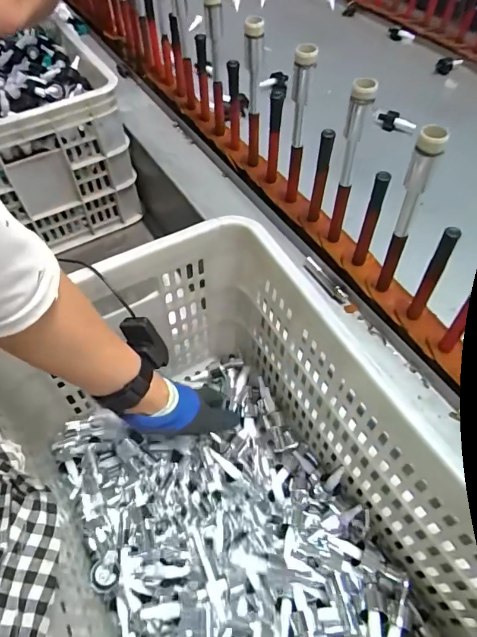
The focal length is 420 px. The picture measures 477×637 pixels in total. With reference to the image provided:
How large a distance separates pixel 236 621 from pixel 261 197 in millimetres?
561

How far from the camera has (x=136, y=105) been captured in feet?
2.838

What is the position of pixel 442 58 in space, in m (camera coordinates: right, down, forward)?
(0.481, -0.611, 0.989)

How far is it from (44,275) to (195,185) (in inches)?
17.97

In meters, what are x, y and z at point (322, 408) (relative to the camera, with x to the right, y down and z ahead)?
(0.103, 0.111, 0.519)

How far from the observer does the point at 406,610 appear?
18.83 inches

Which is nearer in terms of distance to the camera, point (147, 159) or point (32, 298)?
point (32, 298)

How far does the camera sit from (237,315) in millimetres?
643

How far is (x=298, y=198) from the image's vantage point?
66.1 cm

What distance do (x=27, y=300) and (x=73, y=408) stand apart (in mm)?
347

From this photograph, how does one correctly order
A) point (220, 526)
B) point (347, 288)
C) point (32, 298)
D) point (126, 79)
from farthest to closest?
point (126, 79) → point (347, 288) → point (220, 526) → point (32, 298)

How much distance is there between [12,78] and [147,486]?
69.5 cm

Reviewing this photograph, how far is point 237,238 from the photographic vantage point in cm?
50.9

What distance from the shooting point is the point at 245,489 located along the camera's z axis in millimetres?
548

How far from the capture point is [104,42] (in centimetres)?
101.7

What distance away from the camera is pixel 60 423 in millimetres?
579

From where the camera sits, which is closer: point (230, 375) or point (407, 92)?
point (230, 375)

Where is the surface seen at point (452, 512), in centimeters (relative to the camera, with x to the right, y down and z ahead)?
(18.3, 16.6, 36.6)

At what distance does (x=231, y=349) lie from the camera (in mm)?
698

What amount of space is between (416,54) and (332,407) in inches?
39.00

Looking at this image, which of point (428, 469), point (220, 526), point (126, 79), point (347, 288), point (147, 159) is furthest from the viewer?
point (126, 79)

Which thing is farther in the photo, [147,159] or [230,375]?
[147,159]

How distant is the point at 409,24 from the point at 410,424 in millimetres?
1180
